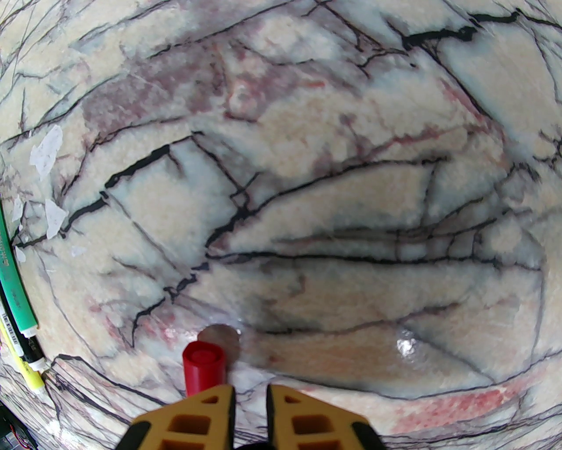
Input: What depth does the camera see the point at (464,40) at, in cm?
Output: Approximately 6.5 cm
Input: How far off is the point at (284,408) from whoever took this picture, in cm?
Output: Approximately 6.8 cm
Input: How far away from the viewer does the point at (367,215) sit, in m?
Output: Approximately 0.087 m
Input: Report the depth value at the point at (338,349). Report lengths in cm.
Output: Approximately 9.5 cm
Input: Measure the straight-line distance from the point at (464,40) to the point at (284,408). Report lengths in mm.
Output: Approximately 133 mm
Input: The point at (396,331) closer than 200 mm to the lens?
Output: Yes
